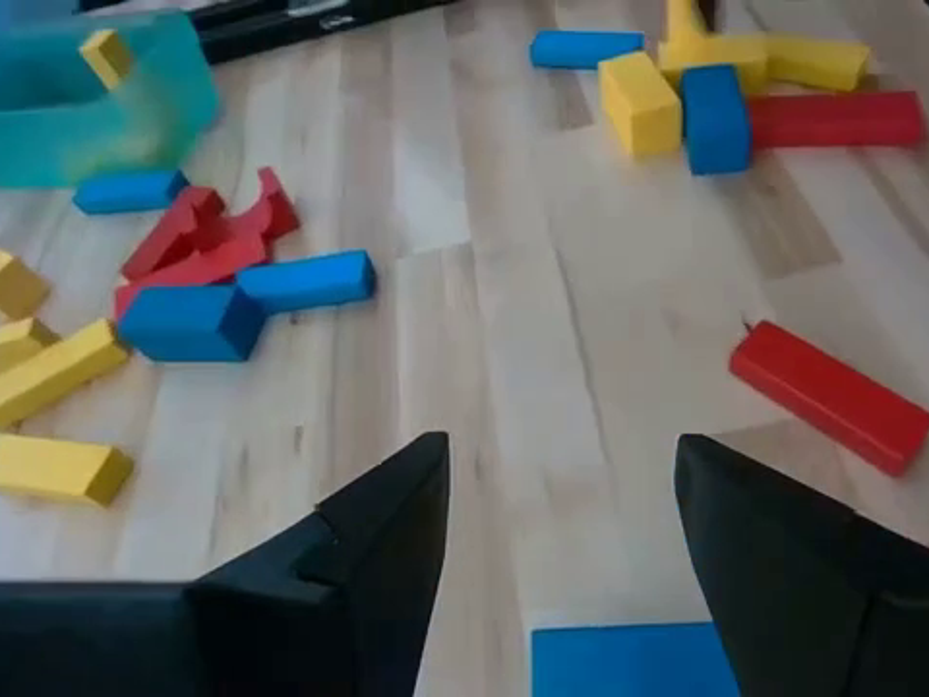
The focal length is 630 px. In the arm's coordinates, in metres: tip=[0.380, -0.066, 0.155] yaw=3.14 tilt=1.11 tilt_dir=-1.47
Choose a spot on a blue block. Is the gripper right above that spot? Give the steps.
Blue block: pixel (631, 661)
Where the gripper would land: (626, 674)
Gap right in the image ≈ 0.003 m
Gap up in the image ≈ 0.003 m
Image right, in the arm's axes = (cos(yaw), sin(yaw)) = (cos(3.14), sin(3.14)) = (-1.000, 0.002)
Image up, in the arm's axes = (-sin(yaw), cos(yaw)) = (-0.002, -1.000)
Move = gap right × image right + gap up × image up = 0.003 × (-1.000, 0.002) + 0.003 × (-0.002, -1.000) = (-0.003, -0.003) m
Goal = tip + move = (0.380, -0.066) + (-0.003, -0.003) = (0.377, -0.069) m
Distance to move = √((-0.003)² + (-0.003)²) = 0.004 m
Lined up (within 0.02 m)? 0.004 < 0.02, so yes
